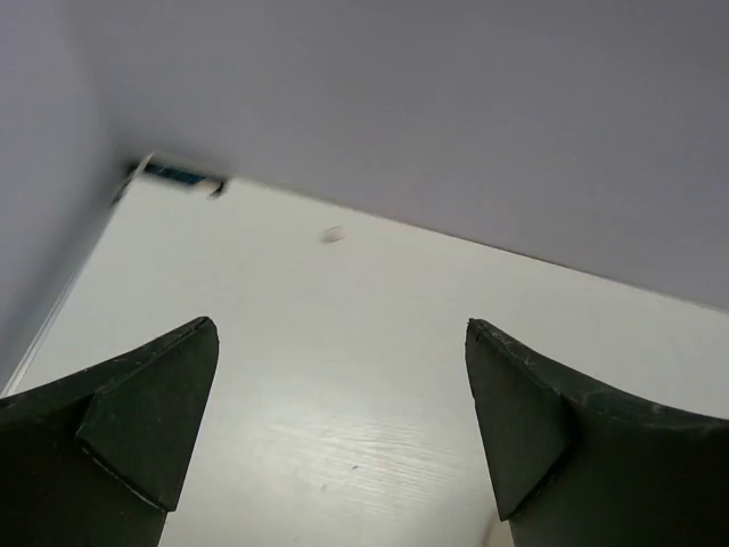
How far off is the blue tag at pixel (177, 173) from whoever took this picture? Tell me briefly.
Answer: It's 0.580 meters away.
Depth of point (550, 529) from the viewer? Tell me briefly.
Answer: Depth: 0.084 meters.
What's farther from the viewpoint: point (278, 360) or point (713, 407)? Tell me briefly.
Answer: The farther one is point (713, 407).
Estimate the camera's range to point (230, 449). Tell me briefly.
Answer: 0.445 meters or so.
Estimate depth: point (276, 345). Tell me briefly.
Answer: Point (276, 345) sits about 0.503 meters away.
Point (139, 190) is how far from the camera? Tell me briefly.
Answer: Depth: 0.558 meters.
